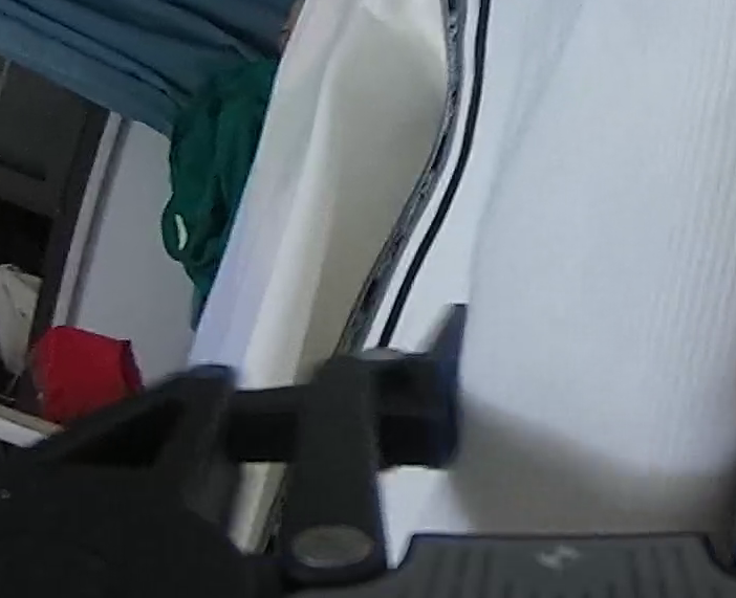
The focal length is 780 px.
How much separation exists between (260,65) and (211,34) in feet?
0.824

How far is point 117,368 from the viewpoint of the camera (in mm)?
1489

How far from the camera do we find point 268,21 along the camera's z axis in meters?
1.729

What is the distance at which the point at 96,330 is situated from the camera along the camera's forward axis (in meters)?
1.842

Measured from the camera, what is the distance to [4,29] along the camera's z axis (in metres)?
1.518

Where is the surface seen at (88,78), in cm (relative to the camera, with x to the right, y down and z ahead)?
(-64.8, -45.6, 162.5)

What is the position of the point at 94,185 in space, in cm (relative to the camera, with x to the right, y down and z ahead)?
(-66.6, -24.0, 178.0)

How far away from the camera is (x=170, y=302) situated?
185.5cm

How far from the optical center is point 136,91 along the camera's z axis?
1675mm

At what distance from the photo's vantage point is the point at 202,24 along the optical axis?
66.35 inches

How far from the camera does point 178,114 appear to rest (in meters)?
1.561

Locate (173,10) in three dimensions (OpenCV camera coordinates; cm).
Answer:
(-47.0, -62.7, 166.0)

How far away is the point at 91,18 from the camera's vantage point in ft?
5.234
